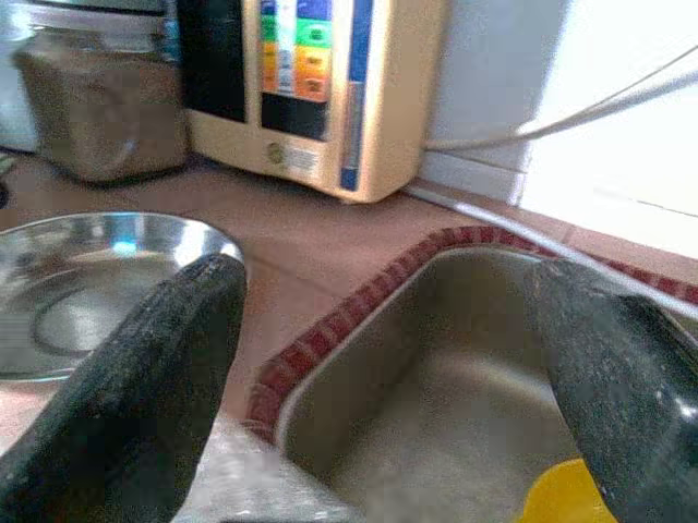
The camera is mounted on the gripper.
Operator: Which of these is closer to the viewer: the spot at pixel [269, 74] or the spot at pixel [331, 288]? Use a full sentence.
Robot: Between the spot at pixel [269, 74] and the spot at pixel [331, 288], the one that comes first in depth is the spot at pixel [331, 288].
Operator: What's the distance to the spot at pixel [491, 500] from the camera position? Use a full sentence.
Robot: From the viewpoint of this photo, the spot at pixel [491, 500] is 331 millimetres away.
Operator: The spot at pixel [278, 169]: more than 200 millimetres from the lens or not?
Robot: yep
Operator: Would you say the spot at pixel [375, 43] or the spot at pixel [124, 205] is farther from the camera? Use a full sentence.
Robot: Of the pair the spot at pixel [375, 43] and the spot at pixel [124, 205], the one farther out is the spot at pixel [124, 205].
